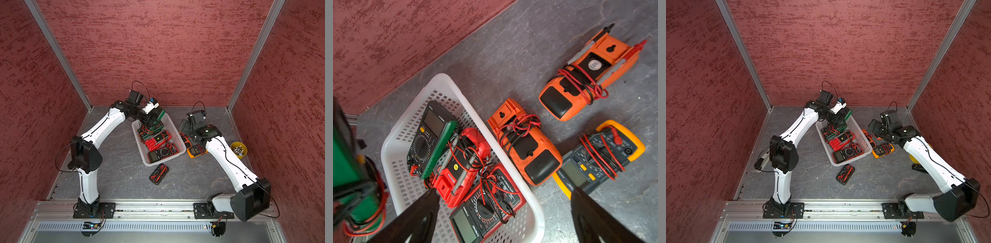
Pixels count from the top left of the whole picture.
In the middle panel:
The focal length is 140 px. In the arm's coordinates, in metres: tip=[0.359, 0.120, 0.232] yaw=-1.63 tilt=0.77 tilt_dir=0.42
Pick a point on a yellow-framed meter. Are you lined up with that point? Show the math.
Yellow-framed meter: pixel (600, 153)
Where the gripper would land if lowered straight down: (540, 168)
Gap right in the picture: about 0.093 m
Gap up in the picture: about 0.026 m
Picture right, in the arm's axes = (cos(yaw), sin(yaw)) = (cos(-1.63), sin(-1.63)) = (-0.059, -0.998)
Picture up, in the arm's axes = (-sin(yaw), cos(yaw)) = (0.998, -0.059)
Move = gap right * picture right + gap up * picture up = 0.093 * (-0.059, -0.998) + 0.026 * (0.998, -0.059) = (0.020, -0.094) m
Goal = tip + move = (0.359, 0.120) + (0.020, -0.094) = (0.379, 0.026) m
Length of the move = sqrt(0.020^2 + (-0.094)^2) = 0.096 m
Lined up (within 0.02 m)? 0.096 >= 0.02, so no
